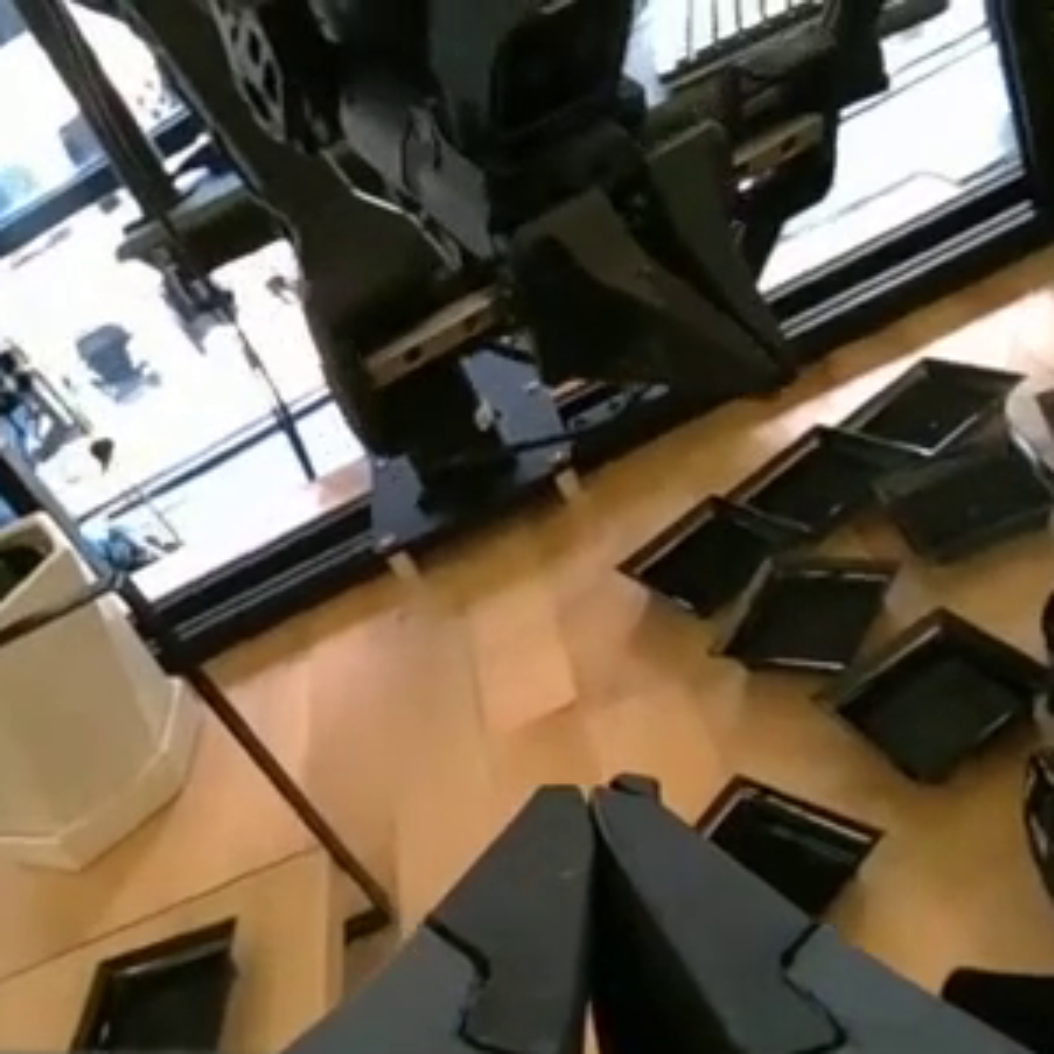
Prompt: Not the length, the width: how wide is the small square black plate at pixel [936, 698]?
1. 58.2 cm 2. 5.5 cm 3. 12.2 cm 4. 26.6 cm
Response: 2.

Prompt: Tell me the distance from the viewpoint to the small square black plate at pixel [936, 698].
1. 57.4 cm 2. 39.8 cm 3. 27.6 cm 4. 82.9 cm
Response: 2.

